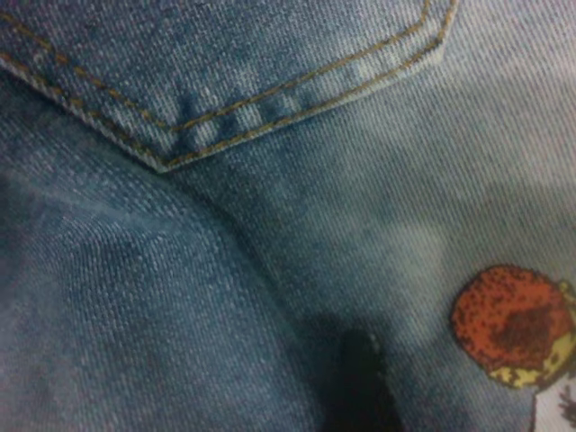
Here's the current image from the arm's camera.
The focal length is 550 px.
### depth of the spot at pixel 317,239
(Unit: centimeters) Roughly is fine. Answer in JSON.
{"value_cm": 12}

### From the camera, how far is the spot at pixel 542,53? (Unit: centimeters) Roughly is fine. Answer in JSON.
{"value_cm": 12}

### camera to the spot at pixel 358,407 distance pls
(Unit: centimeters) Roughly is fine. Answer in JSON.
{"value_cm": 9}

### What distance separates the spot at pixel 223,350 from the spot at pixel 542,53? (Unit: centimeters) Roughly is fine. Answer in JSON.
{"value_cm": 10}

### I'm wondering how far the spot at pixel 317,239 is from the spot at pixel 362,243. (Unit: centimeters) Roughly is fine. Answer in JSON.
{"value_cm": 1}

### I need to know: is the spot at pixel 365,337 over 22 cm from the camera? Answer in JSON.
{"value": false}

### What's the distance to the spot at pixel 223,350 from the camera position? (Unit: centimeters) Roughly is fine. Answer in JSON.
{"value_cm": 12}

### I want to know how far the spot at pixel 365,337 is from the spot at pixel 428,234. (Unit: centimeters) Roughly is fine. Answer in JSON.
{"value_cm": 3}

